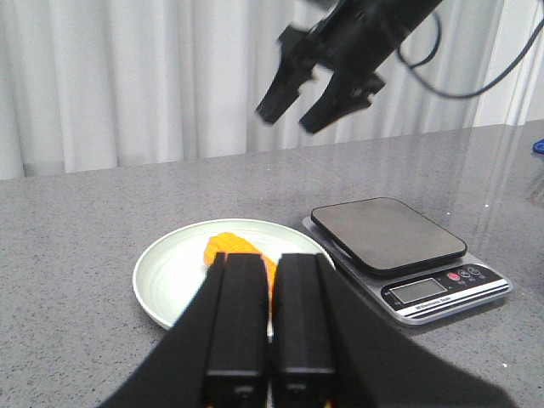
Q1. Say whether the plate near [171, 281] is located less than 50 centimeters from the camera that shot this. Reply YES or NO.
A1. YES

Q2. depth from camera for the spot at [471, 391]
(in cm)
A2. 6.1 centimeters

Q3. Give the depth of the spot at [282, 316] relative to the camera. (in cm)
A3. 9.0 centimeters

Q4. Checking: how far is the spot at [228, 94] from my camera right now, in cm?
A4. 76.7 centimeters

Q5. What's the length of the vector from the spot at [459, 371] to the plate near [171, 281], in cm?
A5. 39.0 centimeters

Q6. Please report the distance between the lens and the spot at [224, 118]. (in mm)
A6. 785 millimeters

